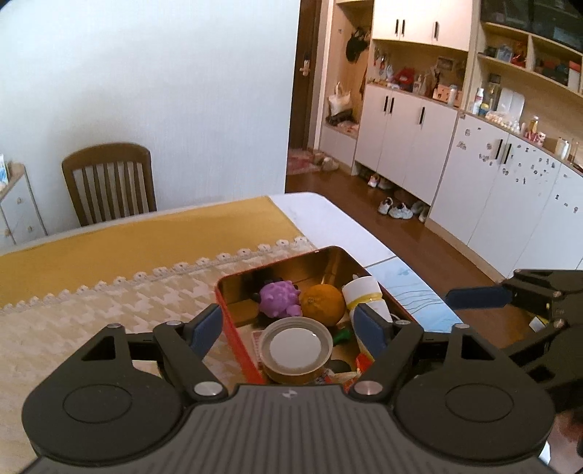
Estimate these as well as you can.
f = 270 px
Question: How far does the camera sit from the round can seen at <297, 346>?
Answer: 26.5 cm

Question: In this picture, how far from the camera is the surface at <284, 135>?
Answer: 127.8 cm

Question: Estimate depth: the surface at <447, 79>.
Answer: 168.0 cm

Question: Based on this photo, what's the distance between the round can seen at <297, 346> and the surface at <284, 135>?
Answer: 119.8 cm

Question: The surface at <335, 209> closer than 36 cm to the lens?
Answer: No

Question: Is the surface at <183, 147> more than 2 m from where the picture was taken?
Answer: No

